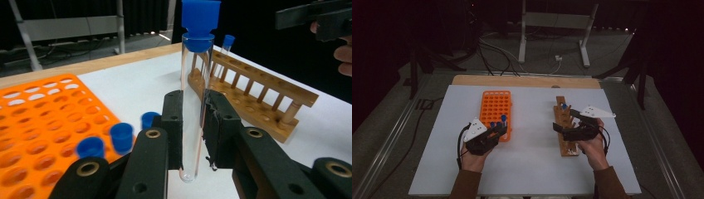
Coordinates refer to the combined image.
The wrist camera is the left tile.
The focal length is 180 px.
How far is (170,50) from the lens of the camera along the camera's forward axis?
0.609 m

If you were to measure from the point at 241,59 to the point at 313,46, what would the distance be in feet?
1.629

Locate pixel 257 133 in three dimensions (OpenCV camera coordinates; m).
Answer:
(0.033, 0.014, 0.072)

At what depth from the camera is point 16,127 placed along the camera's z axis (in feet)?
0.648

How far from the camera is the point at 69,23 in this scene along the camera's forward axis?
1.452 metres

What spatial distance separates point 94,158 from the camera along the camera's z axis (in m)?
0.063

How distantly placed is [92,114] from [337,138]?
415mm

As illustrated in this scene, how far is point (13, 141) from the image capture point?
18.4 cm

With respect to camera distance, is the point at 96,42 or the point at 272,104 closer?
the point at 272,104

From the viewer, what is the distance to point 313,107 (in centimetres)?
40.0

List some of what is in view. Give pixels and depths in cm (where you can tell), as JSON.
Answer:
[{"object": "clear tube", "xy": [194, 103]}, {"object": "orange rack", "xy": [37, 124], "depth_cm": 20.4}, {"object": "blue cap", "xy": [201, 19], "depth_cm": 6.4}]

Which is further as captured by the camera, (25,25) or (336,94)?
(25,25)

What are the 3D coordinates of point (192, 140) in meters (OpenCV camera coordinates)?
(0.009, 0.021, 0.092)

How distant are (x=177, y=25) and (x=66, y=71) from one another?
1.261 m

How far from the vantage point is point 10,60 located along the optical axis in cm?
155.5

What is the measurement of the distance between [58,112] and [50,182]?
9.3 centimetres

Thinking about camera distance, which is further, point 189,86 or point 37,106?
point 37,106

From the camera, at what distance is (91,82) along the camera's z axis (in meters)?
0.366
